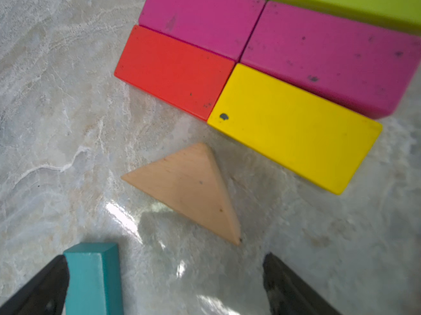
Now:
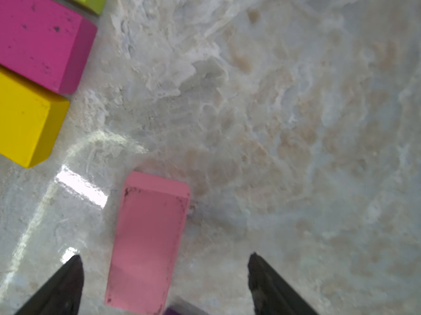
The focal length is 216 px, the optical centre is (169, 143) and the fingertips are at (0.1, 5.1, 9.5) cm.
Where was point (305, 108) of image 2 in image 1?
out of view
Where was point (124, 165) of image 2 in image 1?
out of view
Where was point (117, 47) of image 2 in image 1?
out of view
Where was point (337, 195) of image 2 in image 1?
out of view
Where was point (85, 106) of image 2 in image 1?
[383, 135]
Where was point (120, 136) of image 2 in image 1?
out of view
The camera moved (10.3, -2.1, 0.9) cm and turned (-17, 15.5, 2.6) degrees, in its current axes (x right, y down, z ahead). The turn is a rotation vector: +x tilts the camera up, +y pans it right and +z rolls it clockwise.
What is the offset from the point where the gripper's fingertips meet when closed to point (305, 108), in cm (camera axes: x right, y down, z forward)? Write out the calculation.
Match in image 1: out of view, so can't triangulate
Depth by eye ≈ 9.4 cm
Right of the camera = (x - centre x) · depth / focal length = (305 - 169) · 9.4 / 216 = 5.9 cm
Down from the camera = (y - centre y) · depth / focal length = (108 - 143) · 9.4 / 216 = -1.5 cm
Offset = (right, down, depth) - fingertips = (5.9, -1.5, 9.4) - (0.1, 5.1, 9.5) = (5.8, -6.6, -0.1) cm
If I closed now, would that point be between the fingertips? no
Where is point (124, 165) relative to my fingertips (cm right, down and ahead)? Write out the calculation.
Match in image 1: out of view, so can't triangulate
Depth by eye ≈ 10.5 cm
Right of the camera = (x - centre x) · depth / focal length = (124 - 169) · 10.5 / 216 = -2.2 cm
Down from the camera = (y - centre y) · depth / focal length = (165 - 143) · 10.5 / 216 = 1.1 cm
Offset = (right, down, depth) - fingertips = (-2.2, 1.1, 10.5) - (0.1, 5.1, 9.5) = (-2.3, -4.0, 1.0) cm
If I closed now, would that point be between the fingertips? no
